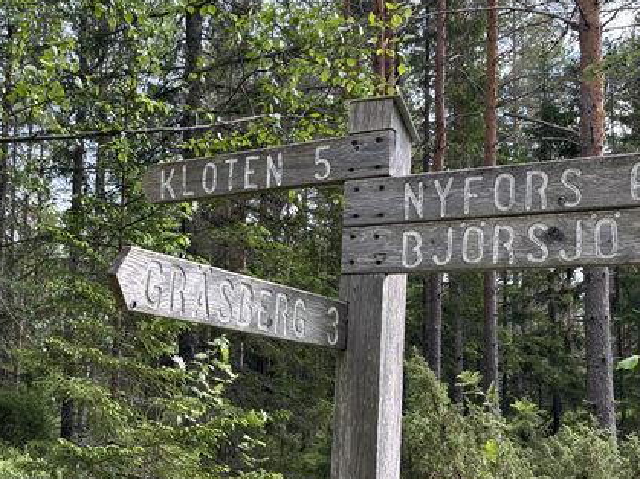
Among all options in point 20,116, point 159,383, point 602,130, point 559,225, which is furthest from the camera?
point 602,130

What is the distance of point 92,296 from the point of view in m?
5.93

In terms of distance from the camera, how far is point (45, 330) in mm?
9061

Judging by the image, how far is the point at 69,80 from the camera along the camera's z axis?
25.6 feet

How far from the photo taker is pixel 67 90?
24.5 ft

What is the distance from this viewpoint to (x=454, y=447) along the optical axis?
6.59m

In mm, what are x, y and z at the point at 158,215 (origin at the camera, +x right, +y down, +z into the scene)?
(-1451, -210, 6549)

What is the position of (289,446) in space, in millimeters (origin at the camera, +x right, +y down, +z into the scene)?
(-549, 3549, 12782)

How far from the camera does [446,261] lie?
2794 mm

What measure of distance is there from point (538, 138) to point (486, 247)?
17.8 meters

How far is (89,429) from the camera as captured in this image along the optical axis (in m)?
5.78

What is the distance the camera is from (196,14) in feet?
33.5

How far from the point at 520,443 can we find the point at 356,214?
23.3ft

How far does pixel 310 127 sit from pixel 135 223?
1.93 metres

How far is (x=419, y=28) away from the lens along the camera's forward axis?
732 inches

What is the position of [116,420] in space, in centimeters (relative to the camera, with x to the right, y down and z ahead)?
(-154, 137, 549)

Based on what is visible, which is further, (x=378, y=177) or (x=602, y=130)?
(x=602, y=130)

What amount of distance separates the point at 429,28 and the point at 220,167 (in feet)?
53.0

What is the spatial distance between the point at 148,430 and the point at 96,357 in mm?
809

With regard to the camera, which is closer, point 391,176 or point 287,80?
point 391,176

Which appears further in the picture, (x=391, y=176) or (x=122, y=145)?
(x=122, y=145)

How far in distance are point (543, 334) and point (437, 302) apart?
7.82 metres

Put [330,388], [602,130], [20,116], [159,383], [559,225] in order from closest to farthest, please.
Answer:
[559,225] < [159,383] < [20,116] < [602,130] < [330,388]
